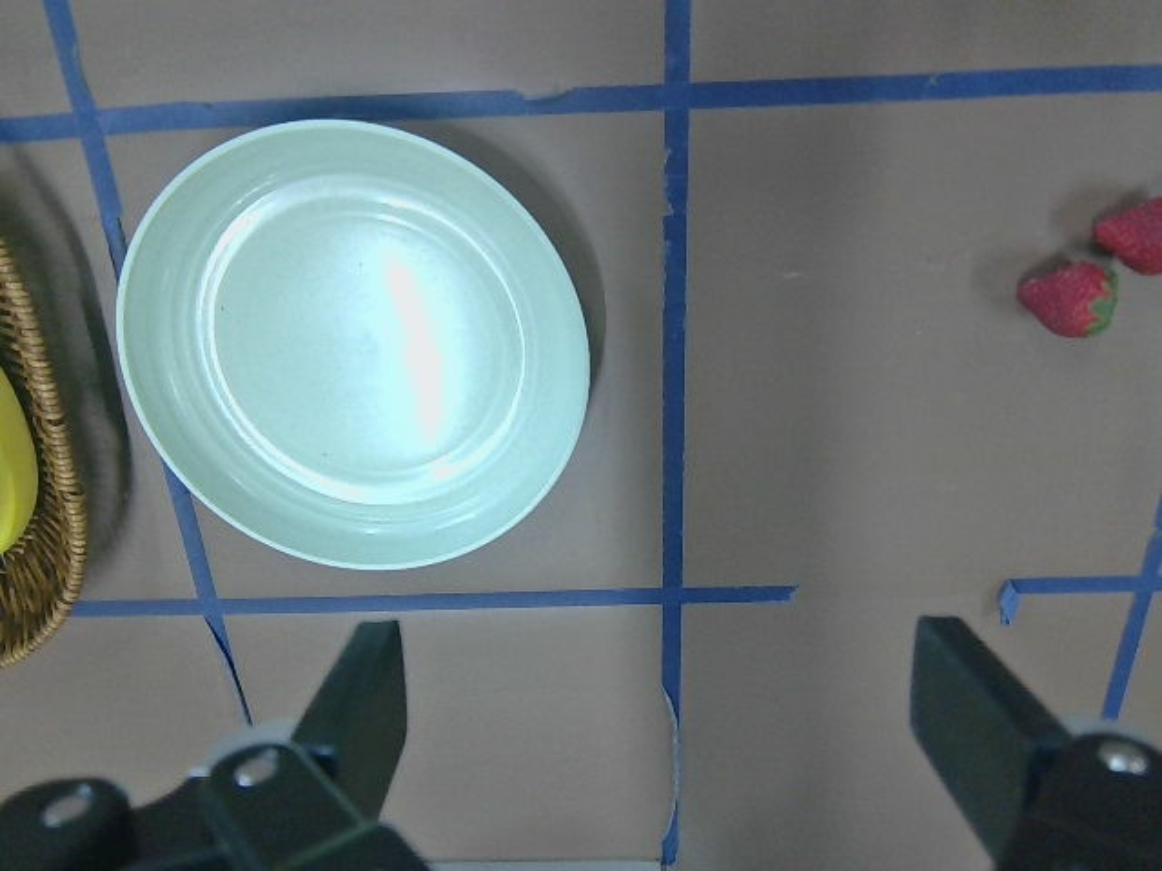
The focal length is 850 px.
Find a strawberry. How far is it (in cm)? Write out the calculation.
Pixel: (1072, 300)
Edge pixels: (1066, 265), (1066, 336)
Size in the image = 336 - 265 = 71 px
True size ~ 2.9 cm
Depth = focal length * true size / size in the image = 850 * 2.9 / 71 = 34.7 cm
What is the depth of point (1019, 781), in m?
0.108
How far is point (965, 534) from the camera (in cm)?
41.4
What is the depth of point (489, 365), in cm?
37.3
